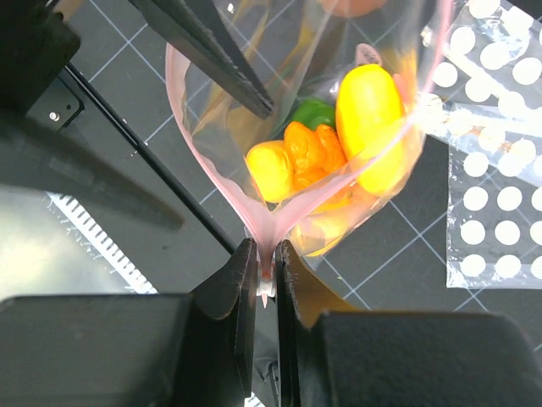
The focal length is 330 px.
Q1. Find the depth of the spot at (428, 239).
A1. 40.9 cm

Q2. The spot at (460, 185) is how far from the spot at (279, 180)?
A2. 24.5 cm

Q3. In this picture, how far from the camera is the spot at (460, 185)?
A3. 40.0 cm

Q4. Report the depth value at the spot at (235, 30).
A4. 38.9 cm

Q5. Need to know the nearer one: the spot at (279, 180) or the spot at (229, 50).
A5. The spot at (229, 50)

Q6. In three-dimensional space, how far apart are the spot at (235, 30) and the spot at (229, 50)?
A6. 31.7 cm

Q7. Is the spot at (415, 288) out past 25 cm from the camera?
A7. Yes

